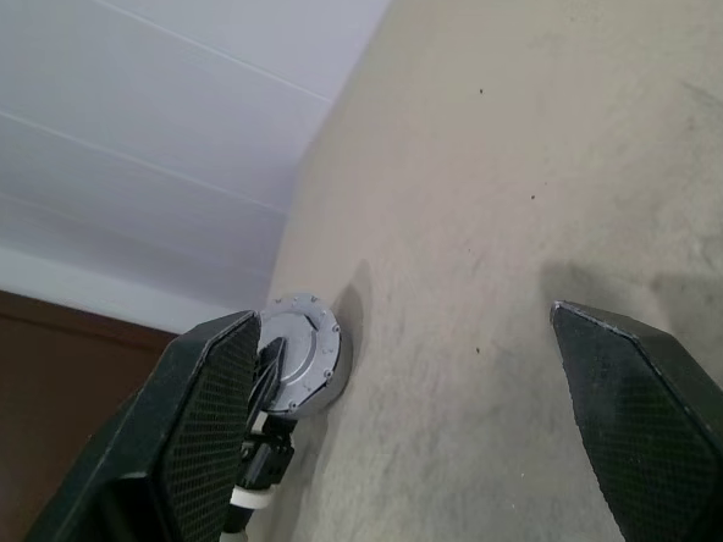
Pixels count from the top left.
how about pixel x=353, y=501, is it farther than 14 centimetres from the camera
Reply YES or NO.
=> YES
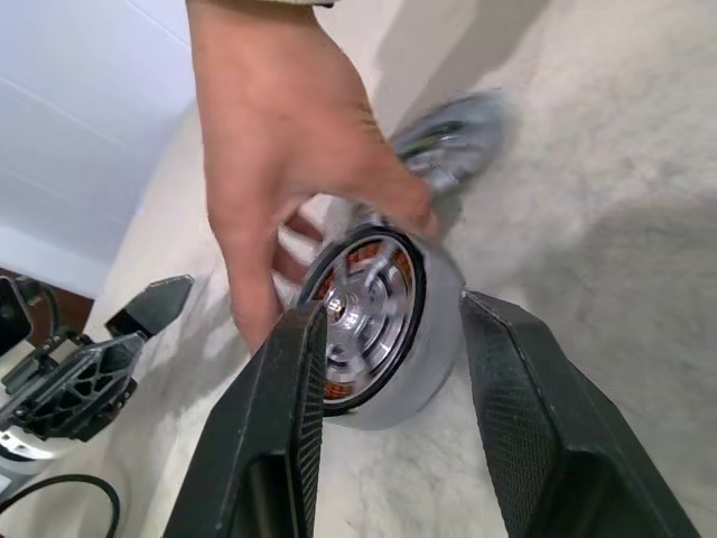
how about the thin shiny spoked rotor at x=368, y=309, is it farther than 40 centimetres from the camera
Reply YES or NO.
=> NO
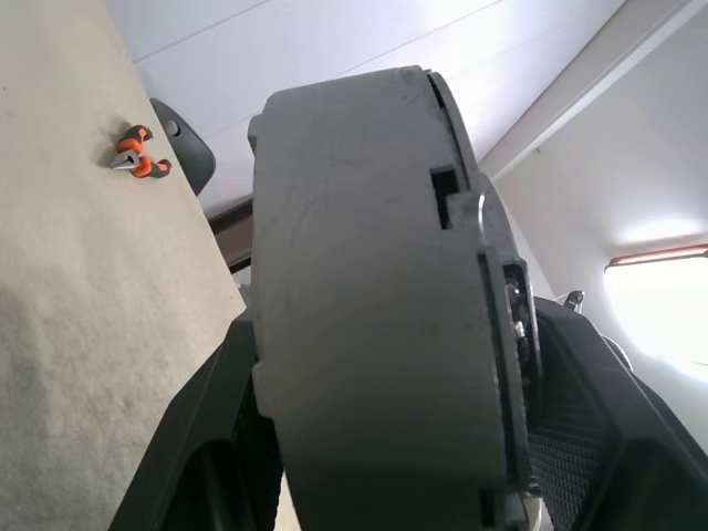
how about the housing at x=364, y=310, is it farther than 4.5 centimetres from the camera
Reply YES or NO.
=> YES
